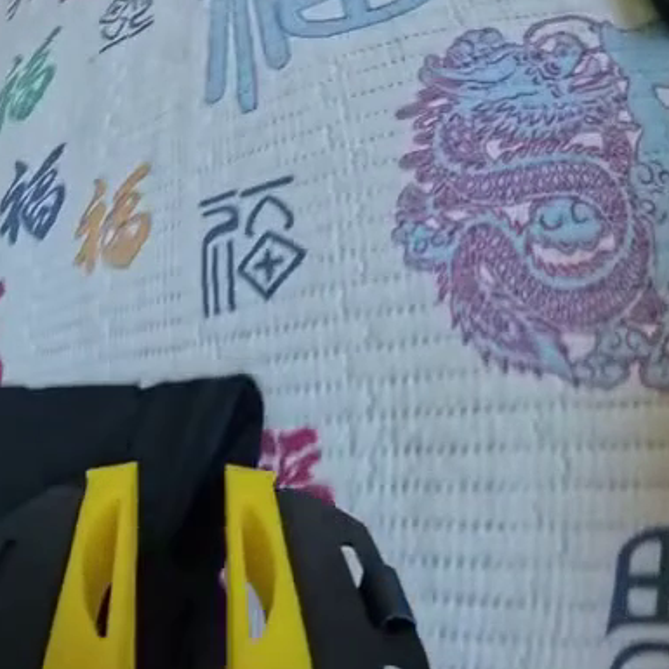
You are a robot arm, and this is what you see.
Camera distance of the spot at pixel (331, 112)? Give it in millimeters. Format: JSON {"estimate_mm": 211}
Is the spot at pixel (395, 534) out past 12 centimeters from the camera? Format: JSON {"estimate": true}
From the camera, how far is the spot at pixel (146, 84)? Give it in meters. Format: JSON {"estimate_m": 0.266}
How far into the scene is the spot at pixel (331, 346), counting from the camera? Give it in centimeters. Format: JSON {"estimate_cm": 18.7}
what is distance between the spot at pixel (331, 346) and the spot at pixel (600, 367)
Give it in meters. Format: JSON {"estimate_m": 0.094}
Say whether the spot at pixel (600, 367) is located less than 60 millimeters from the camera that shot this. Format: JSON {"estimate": false}
